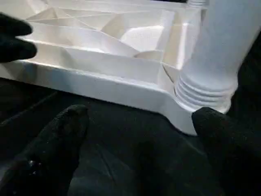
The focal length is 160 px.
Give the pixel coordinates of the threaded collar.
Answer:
[200, 96]

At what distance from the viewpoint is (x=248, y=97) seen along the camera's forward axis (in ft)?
0.793
